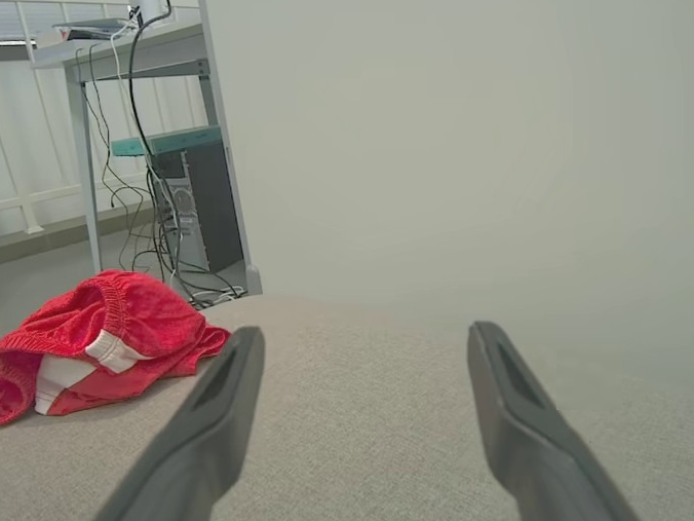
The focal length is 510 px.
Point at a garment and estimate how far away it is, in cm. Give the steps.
Location: (103, 336)
Endpoints: (69, 291), (112, 403)
Size in pixels = sqrt((112 - 69)**2 + (403 - 291)**2) = 120 px
Real size ~ 9.5 cm
Distance from the camera = focal length * real size / size in pixels = 510 * 9.5 / 120 = 40.4 cm
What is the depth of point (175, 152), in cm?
152.1
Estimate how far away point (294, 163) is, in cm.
94.5
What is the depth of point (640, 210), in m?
0.595
